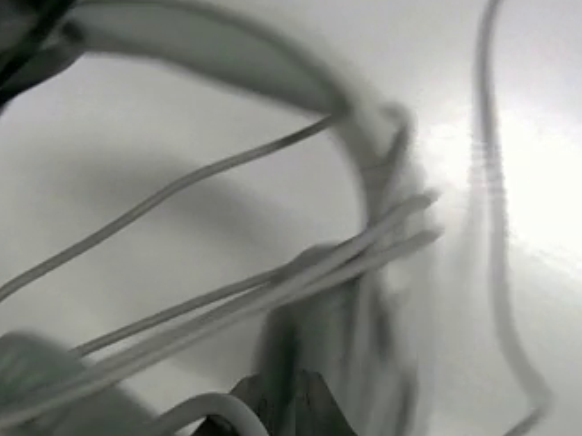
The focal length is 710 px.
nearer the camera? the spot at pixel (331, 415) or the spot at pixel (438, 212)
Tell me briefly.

The spot at pixel (331, 415), by the look of it.

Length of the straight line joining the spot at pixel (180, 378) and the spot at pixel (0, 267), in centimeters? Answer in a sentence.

My estimate is 11.0 cm.

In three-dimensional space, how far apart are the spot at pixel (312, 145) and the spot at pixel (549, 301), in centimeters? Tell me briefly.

Around 14.7 cm, point to point.

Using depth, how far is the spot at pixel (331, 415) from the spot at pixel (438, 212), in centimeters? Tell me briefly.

Estimated: 26.4 cm.

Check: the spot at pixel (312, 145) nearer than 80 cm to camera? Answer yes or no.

yes

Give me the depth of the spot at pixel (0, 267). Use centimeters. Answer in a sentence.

That's 36.6 cm.

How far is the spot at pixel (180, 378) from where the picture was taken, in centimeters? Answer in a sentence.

That's 35.7 cm.

